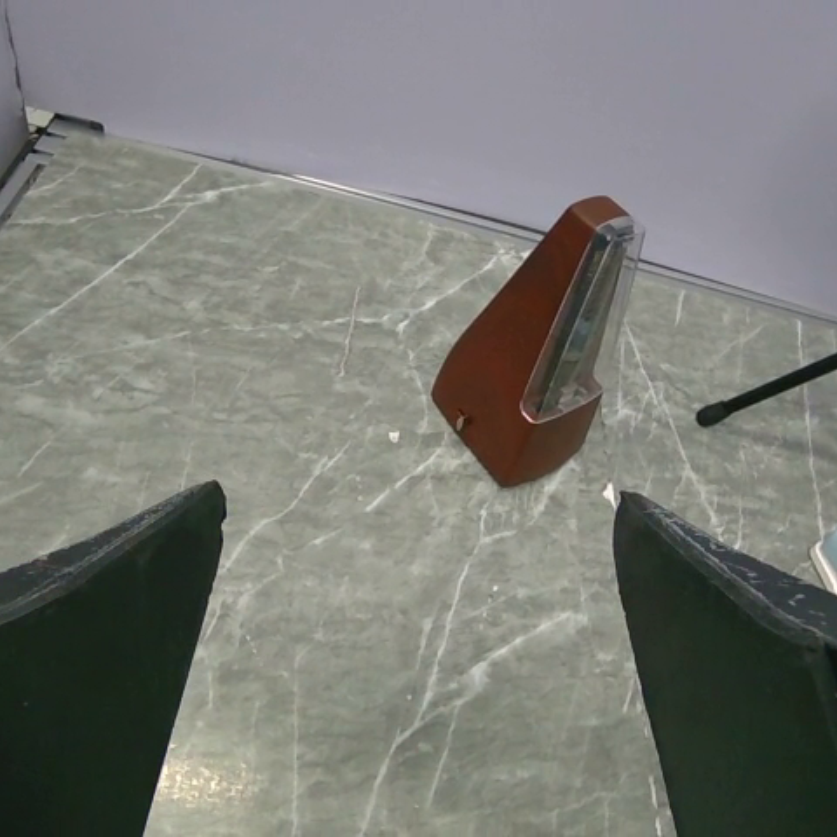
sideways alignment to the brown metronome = 54 mm to the right.
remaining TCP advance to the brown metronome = 235 mm.
